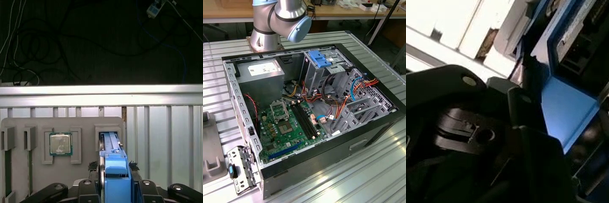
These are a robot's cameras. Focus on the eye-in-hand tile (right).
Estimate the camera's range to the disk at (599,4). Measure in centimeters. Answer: 12.1
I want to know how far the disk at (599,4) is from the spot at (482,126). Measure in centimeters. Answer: 5.9
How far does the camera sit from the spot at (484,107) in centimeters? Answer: 11.2
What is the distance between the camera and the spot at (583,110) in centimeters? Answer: 12.7
